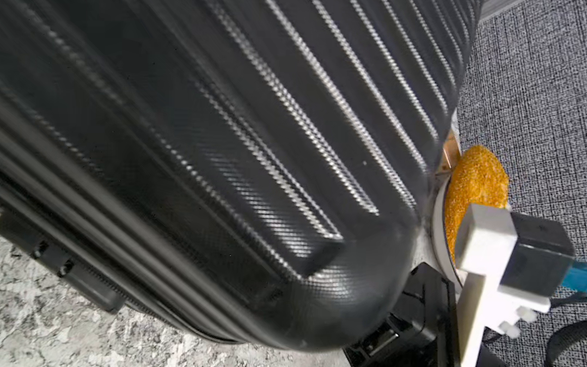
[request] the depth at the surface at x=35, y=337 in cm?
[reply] It's roughly 21.9 cm from the lens.
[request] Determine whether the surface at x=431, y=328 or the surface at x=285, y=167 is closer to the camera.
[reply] The surface at x=285, y=167 is closer to the camera.
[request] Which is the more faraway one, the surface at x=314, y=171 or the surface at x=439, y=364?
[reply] Farther: the surface at x=439, y=364
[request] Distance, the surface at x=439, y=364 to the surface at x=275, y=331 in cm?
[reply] It's about 15.1 cm.
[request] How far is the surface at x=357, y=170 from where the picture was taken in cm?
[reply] Roughly 14.0 cm.
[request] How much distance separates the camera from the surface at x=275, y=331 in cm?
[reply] Approximately 12.7 cm.
